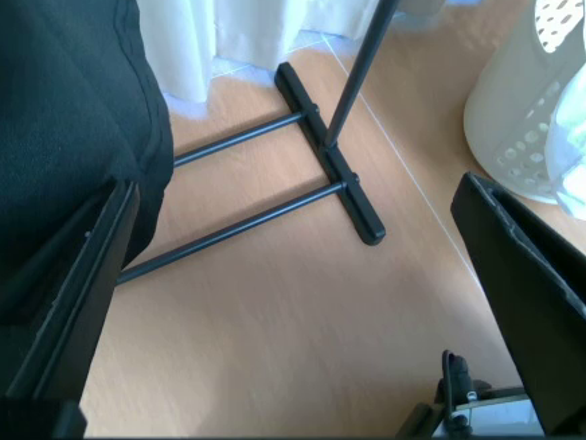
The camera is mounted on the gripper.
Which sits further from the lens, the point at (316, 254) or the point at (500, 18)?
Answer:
the point at (500, 18)
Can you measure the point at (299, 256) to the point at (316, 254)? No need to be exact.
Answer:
3 cm
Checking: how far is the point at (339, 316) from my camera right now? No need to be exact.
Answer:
76 cm
